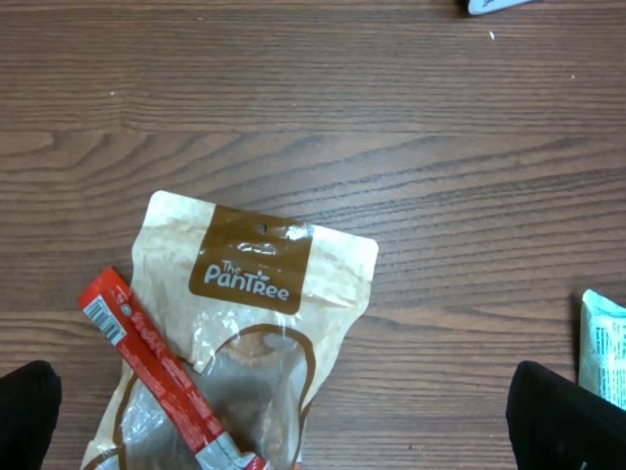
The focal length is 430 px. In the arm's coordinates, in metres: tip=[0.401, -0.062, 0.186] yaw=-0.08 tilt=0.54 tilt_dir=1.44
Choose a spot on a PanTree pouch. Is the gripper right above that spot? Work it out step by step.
PanTree pouch: pixel (251, 285)
Going straight down, the gripper lands at: (267, 315)
Gap right in the image ≈ -0.010 m
Gap up in the image ≈ 0.017 m
Image right, in the arm's axes = (cos(yaw), sin(yaw)) = (cos(-0.08), sin(-0.08)) = (0.997, -0.080)
Image up, in the arm's axes = (-sin(yaw), cos(yaw)) = (0.080, 0.997)
Move = gap right × image right + gap up × image up = -0.010 × (0.997, -0.080) + 0.017 × (0.080, 0.997) = (-0.009, 0.018) m
Goal = tip + move = (0.401, -0.062) + (-0.009, 0.018) = (0.392, -0.044) m
Distance to move = √((-0.009)² + 0.018²) = 0.02012 m
Lined up (within 0.02 m)? 0.02012 ≥ 0.02, so no
